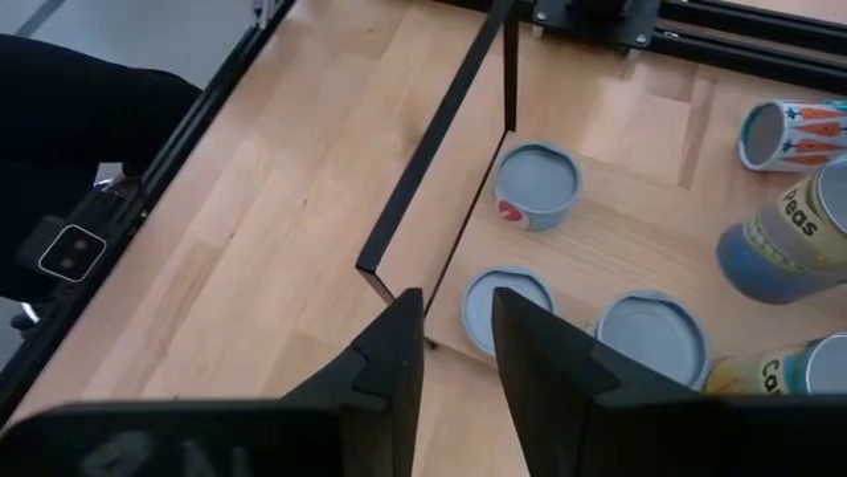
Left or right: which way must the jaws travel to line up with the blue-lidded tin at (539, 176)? right
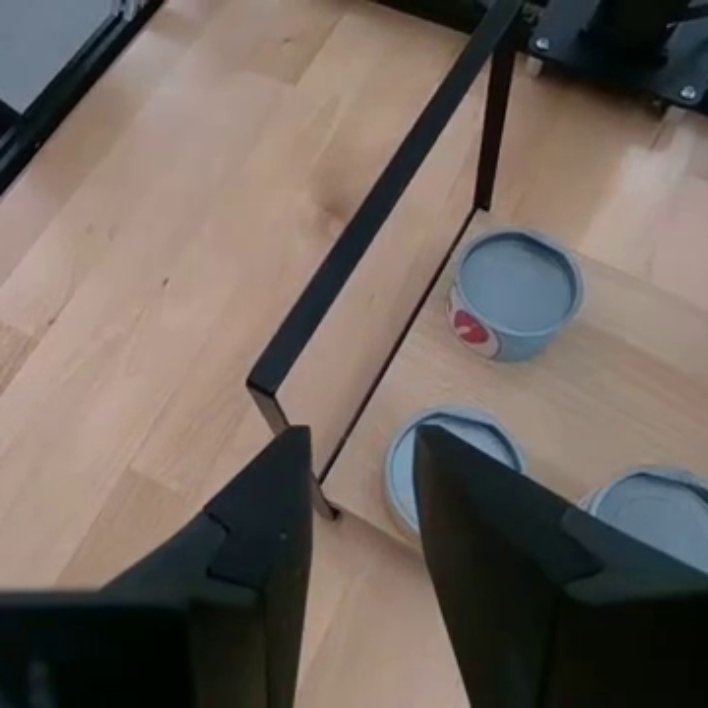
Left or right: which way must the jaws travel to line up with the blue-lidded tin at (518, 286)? right
